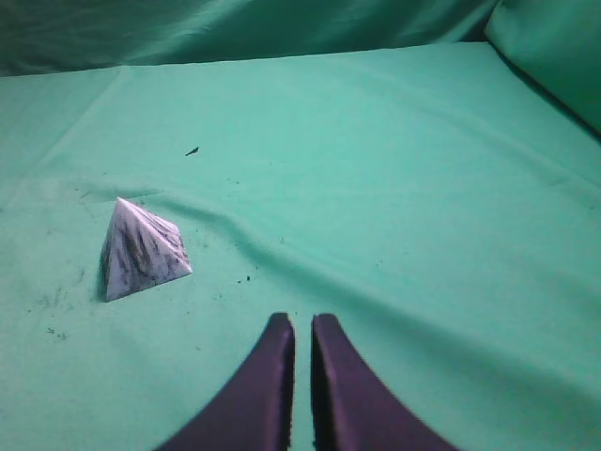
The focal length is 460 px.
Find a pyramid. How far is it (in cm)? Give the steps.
Position in the image: (143, 256)
Edges: (121, 198), (150, 287)
Apparent span = sqrt((150 - 121)**2 + (287 - 198)**2) = 94 px
Real span ~ 6.3 cm
Distance = focal length * real span / apparent span = 460 * 6.3 / 94 = 30.8 cm
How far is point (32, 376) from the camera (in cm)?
26.1
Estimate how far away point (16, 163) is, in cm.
47.0
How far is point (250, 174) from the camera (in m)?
0.42
